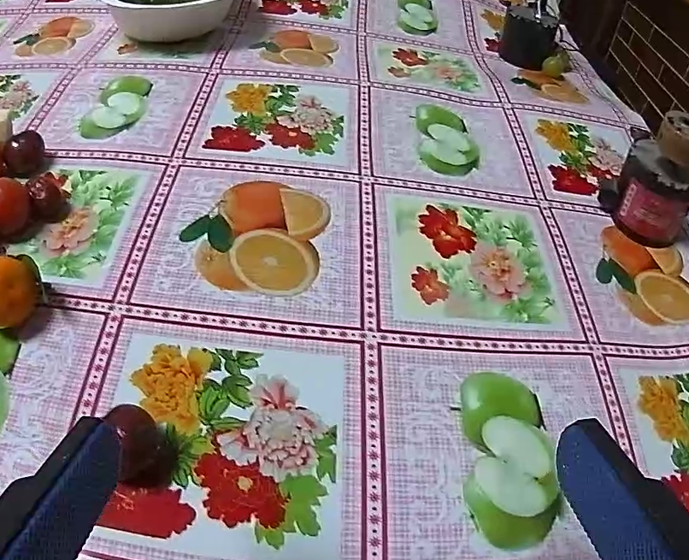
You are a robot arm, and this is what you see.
sensor-to-point column 666, row 233 distance ... 31.7 cm
true distance point column 88, row 255 to point column 666, row 233 ... 36.7 cm
distance camera to point column 329, row 82 ... 41.0 cm
depth reading for point column 334, row 515 ... 19.0 cm
camera range to point column 88, row 255 ... 26.2 cm
further back: point column 208, row 55 or point column 167, row 417 ... Point column 208, row 55
point column 117, row 556 distance from point column 334, row 515 ... 8.5 cm
depth to point column 117, row 556 ... 16.4 cm
